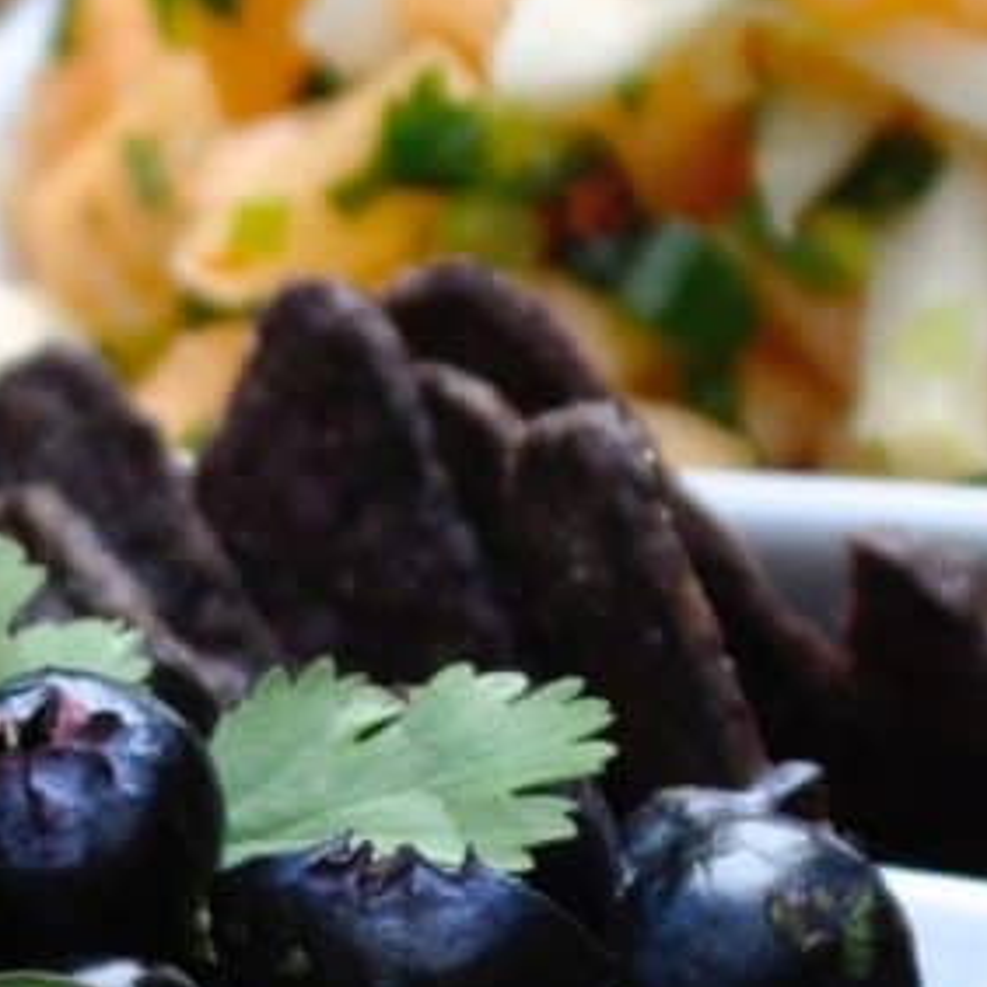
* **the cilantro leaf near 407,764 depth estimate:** 29.1 cm
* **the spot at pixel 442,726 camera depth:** 29.3 cm
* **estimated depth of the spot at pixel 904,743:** 33.7 cm
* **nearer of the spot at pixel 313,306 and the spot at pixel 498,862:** the spot at pixel 498,862
